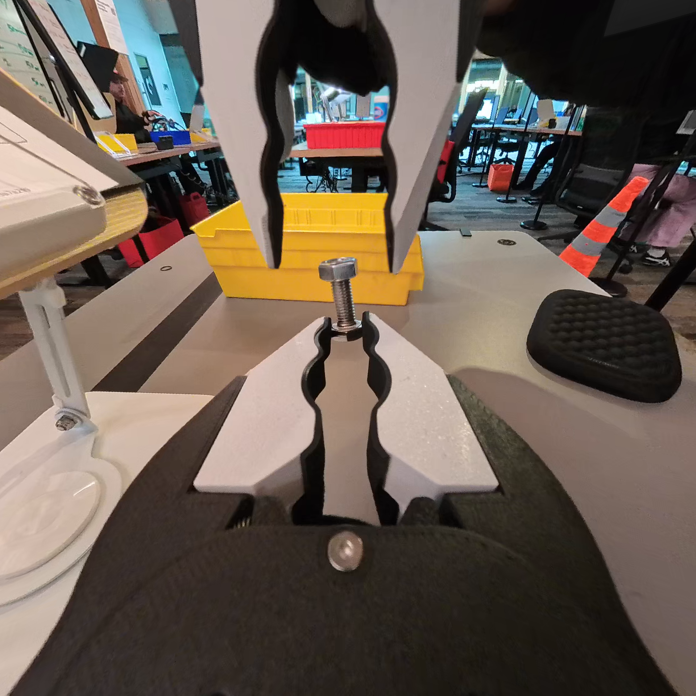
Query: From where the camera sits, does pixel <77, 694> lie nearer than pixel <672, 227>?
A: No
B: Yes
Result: B
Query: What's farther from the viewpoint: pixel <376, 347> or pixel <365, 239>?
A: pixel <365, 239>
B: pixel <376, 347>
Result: A
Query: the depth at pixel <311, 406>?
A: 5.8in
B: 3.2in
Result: B
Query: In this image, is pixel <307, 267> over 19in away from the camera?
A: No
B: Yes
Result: A
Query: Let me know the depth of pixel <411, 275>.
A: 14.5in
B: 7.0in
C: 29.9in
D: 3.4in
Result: A
